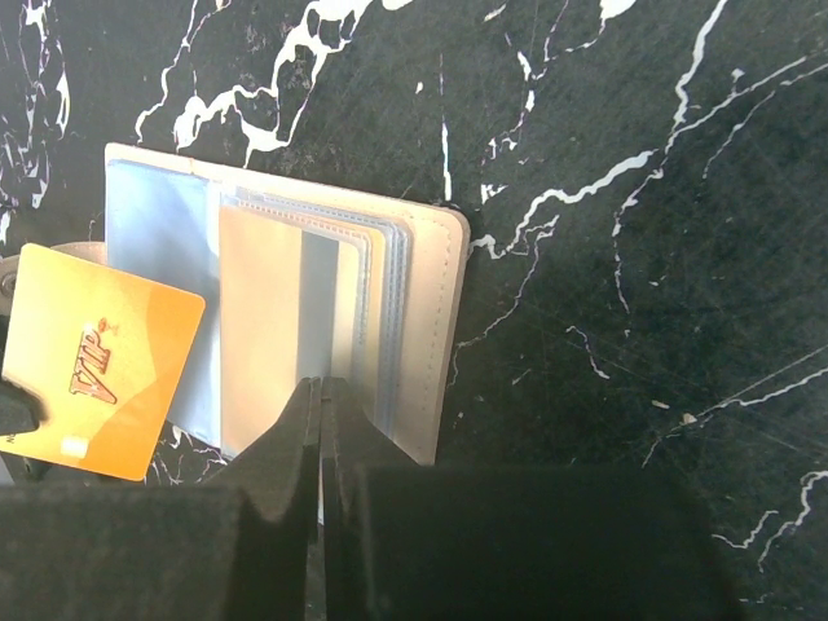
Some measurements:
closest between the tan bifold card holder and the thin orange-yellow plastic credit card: The tan bifold card holder.
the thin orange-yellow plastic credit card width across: 54 mm.
